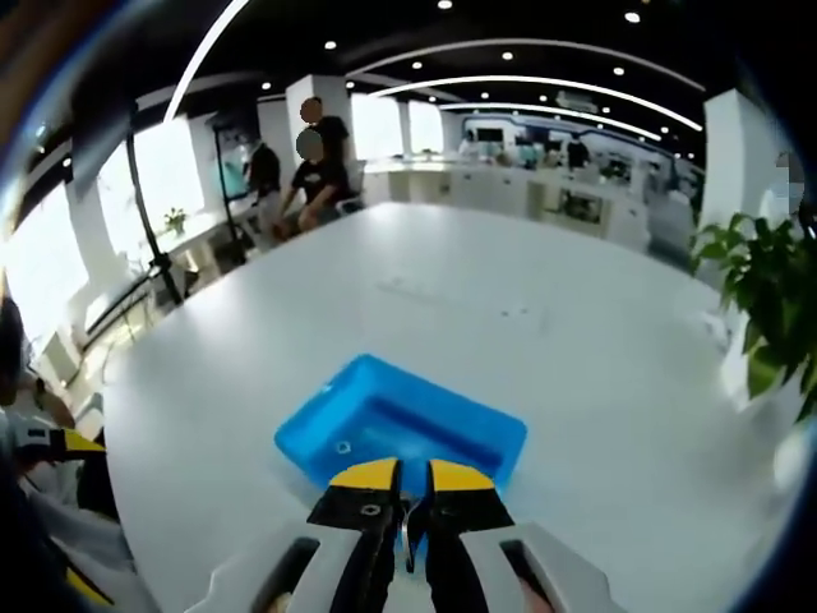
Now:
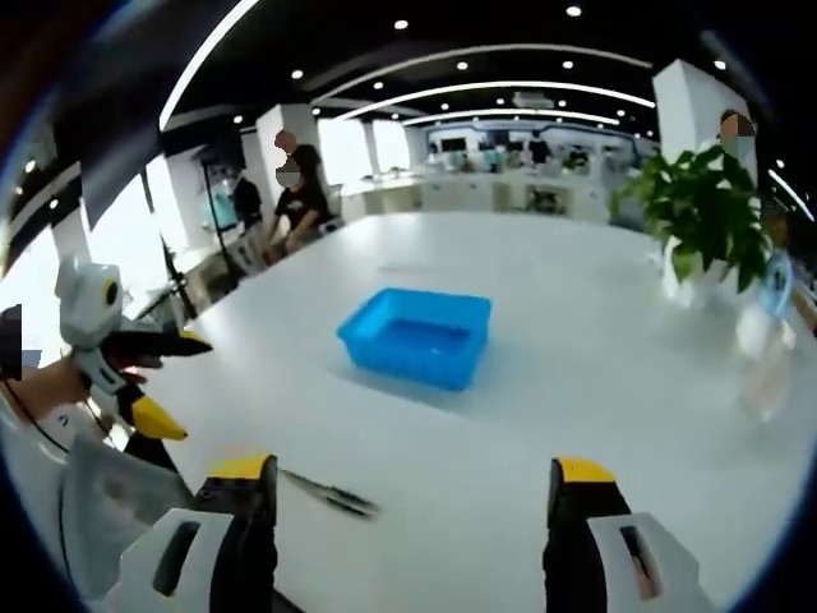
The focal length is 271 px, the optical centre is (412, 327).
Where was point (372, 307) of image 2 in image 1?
[335, 389]
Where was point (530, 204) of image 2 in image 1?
[561, 207]
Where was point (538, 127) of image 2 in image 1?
[578, 129]
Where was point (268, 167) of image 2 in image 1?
[292, 136]
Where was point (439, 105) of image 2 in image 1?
[479, 93]
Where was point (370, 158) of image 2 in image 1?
[403, 138]
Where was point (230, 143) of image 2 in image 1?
[247, 111]
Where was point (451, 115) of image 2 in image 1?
[490, 105]
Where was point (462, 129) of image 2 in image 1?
[501, 121]
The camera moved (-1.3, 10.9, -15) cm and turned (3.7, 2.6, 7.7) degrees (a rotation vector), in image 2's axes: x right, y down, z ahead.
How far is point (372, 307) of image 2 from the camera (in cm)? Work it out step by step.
Match in image 1: (335, 389)
Lens distortion: small
Corrected for the turn = (335, 389) rotated by (-3.7, -2.6, -7.7) degrees = (331, 420)
Shift in y = 420 - 307 = 113 px
Pixels from centre = 420 - 327 = 93 px
Depth = (focal length · move down - pixels from centre · move ahead) / shift = (271 · 10.9 - 93 · (-15)) / 113 = (2953.9 - (-1395)) / 113 = 4348.9 / 113 = 38.5 cm
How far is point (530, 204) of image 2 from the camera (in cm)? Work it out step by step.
Match in image 1: (561, 207)
Lens distortion: too large to triangulate
Depth by eye ≈ 363.2 cm
